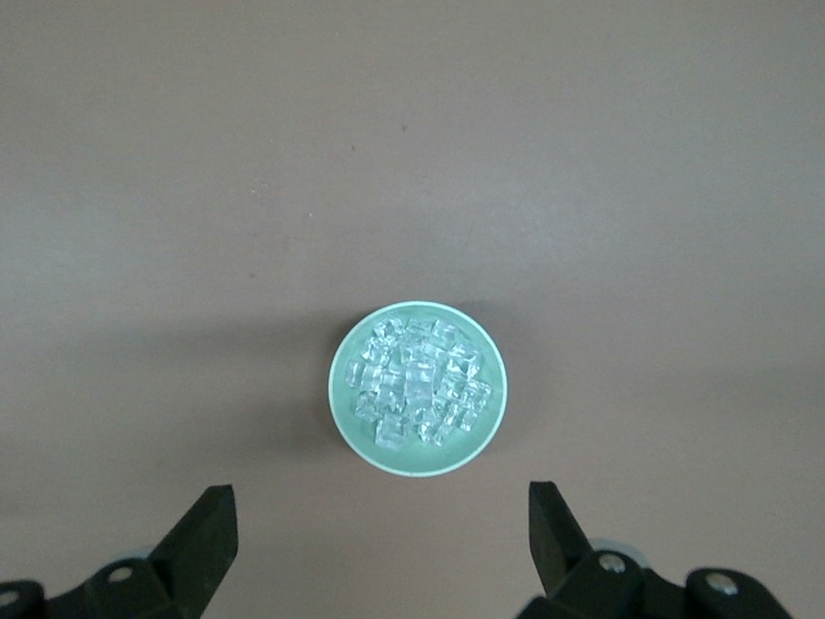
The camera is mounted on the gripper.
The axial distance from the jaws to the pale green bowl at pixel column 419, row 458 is 0.224 metres.
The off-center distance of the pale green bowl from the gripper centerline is 0.016 metres to the right.
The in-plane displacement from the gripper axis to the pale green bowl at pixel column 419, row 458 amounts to 0.016 metres to the right and 0.084 metres down.
